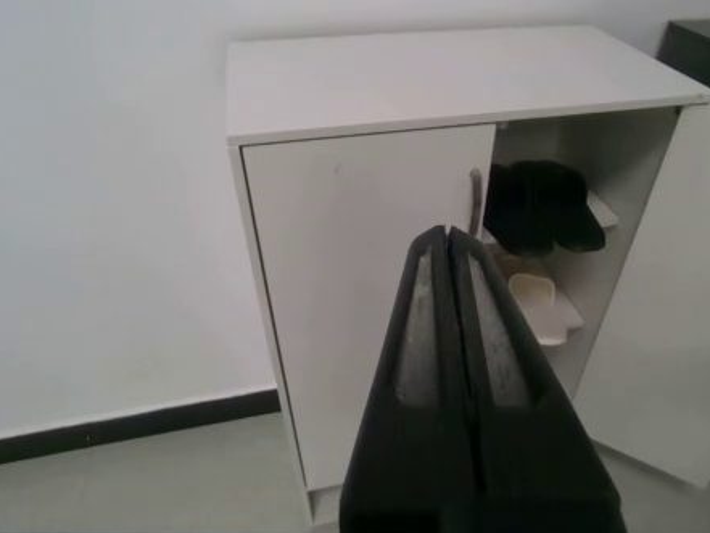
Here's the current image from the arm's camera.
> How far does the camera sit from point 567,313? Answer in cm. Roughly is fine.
Roughly 97 cm from the viewpoint.
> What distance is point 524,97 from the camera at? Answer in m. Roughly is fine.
0.58 m.
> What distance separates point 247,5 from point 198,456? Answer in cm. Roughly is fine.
Straight line: 93 cm.
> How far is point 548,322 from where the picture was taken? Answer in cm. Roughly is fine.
Estimated at 93 cm.
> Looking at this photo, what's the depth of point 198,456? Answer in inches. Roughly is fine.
Somewhere near 47 in.
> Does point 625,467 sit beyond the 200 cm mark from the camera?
No
